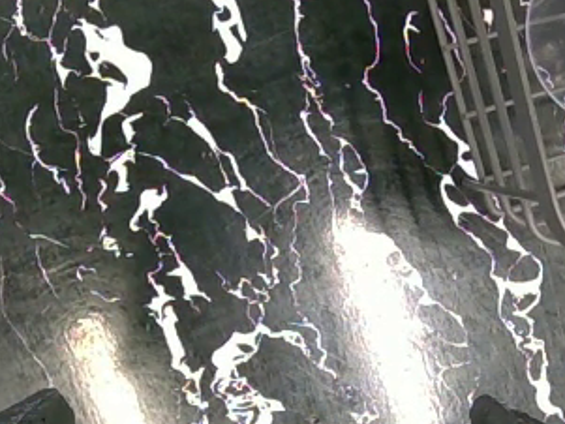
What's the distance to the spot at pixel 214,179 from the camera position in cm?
33.8 cm
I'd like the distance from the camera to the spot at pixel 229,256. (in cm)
33.7 cm
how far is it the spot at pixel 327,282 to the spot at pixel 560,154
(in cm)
12.9 cm
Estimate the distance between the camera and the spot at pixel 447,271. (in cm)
34.9 cm
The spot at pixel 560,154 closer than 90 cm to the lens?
yep
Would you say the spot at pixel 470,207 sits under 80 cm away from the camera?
yep
